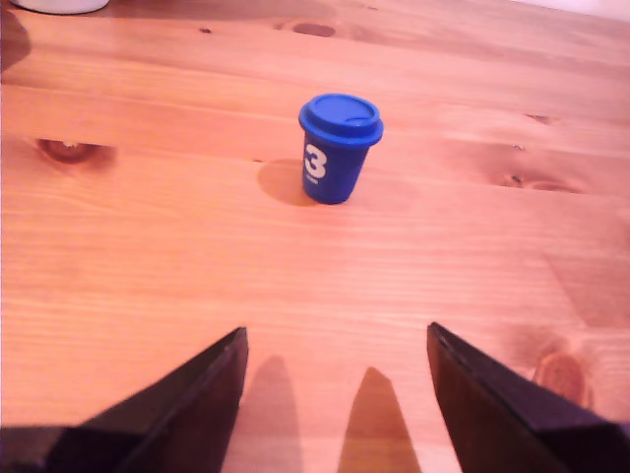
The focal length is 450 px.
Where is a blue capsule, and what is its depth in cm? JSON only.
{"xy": [337, 148], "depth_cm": 18.0}
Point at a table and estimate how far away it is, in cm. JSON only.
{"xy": [149, 256], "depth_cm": 16.7}
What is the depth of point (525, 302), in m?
0.180
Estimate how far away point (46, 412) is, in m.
0.121
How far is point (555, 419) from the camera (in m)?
0.079
